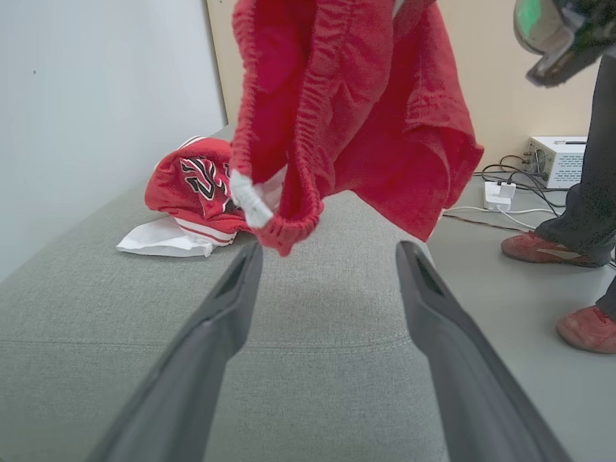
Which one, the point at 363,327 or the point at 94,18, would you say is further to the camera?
the point at 94,18

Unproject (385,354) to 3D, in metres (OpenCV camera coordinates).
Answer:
(0.071, 0.114, 0.313)

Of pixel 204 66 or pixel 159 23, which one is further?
pixel 204 66

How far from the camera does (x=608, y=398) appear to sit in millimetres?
545

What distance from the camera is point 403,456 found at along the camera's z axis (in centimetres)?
32.8

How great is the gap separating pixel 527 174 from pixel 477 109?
34.4cm

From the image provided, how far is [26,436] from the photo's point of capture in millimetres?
355

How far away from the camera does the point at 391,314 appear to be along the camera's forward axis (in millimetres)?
333

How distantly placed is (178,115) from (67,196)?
431 millimetres

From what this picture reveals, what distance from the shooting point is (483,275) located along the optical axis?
0.860m

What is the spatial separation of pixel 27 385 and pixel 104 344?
0.091 metres

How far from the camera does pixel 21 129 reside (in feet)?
1.760

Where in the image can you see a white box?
(554,161)

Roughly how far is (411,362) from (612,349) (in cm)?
56.7

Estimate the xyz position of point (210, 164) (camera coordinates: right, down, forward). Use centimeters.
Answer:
(-10.9, -7.4, 37.9)

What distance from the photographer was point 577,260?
83.5 cm

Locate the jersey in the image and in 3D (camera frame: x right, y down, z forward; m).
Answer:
(193, 183), at (-0.128, -0.054, 0.384)

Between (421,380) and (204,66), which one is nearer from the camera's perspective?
(421,380)

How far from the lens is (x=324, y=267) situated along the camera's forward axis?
370 mm
